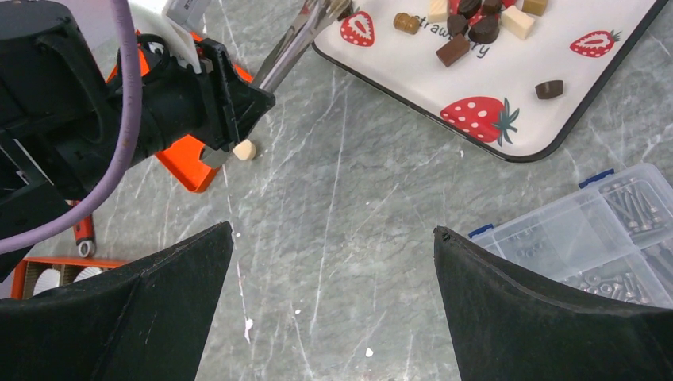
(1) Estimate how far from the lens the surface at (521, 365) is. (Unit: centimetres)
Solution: 7.5 cm
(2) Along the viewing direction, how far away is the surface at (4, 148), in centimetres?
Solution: 19.5 cm
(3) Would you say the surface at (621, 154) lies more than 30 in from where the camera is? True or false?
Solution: False
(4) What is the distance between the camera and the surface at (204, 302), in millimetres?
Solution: 121 mm
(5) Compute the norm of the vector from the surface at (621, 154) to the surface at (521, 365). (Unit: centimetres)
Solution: 38.0 cm
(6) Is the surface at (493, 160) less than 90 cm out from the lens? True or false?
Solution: True
